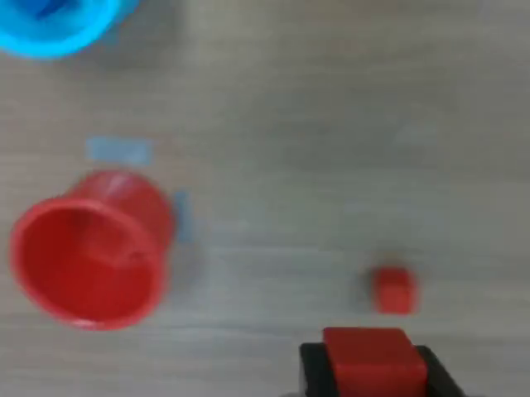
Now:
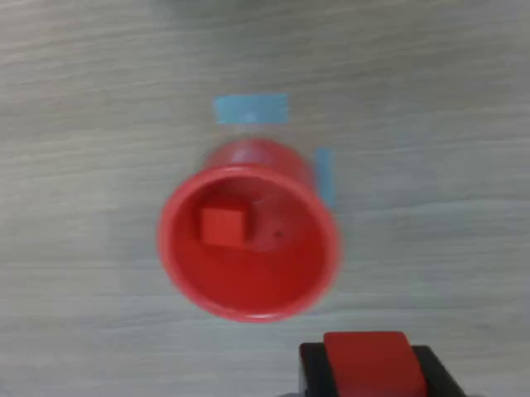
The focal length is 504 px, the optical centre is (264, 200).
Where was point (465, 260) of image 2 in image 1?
[301, 296]
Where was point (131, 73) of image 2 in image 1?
[9, 107]
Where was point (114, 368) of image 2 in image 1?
out of view
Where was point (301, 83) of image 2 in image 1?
[161, 134]
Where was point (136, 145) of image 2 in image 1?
[12, 169]
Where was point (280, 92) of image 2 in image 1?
[142, 138]
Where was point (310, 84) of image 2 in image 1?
[168, 135]
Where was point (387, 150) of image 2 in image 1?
[235, 198]
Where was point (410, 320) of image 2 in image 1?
[255, 344]
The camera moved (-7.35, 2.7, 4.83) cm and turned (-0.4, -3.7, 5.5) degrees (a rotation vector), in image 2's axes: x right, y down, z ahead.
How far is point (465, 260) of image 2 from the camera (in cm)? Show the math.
Same point in image 1: (301, 296)
Lens distortion: small
With the camera's turn undone = (301, 296) rotated by (0.4, 3.7, -5.5) degrees = (343, 287)
Parallax in x = 343 - 465 = -122 px
Pixels from centre = 343 - 264 = 79 px
Depth = (focal length * move right - pixels from centre * move ahead) / parallax = (504 * (-7.35) - 79 * 4.83) / (-122) = (-3704.4 - 381.57) / (-122) = -4085.97 / (-122) = 33.5 cm
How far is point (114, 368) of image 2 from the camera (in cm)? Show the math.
Same point in image 1: out of view, so can't triangulate
Depth: about 40.2 cm
